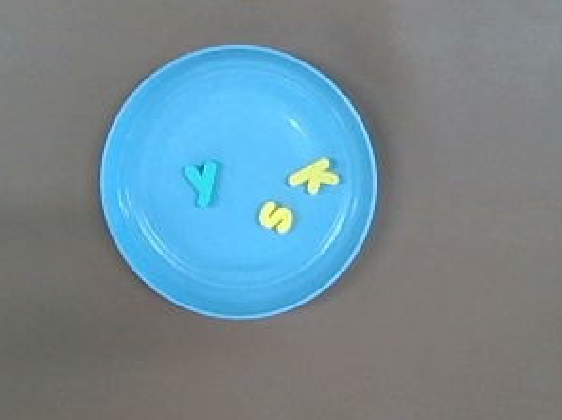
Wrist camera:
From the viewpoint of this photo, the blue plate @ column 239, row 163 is 54.0cm away.
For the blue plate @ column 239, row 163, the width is 19.6cm.
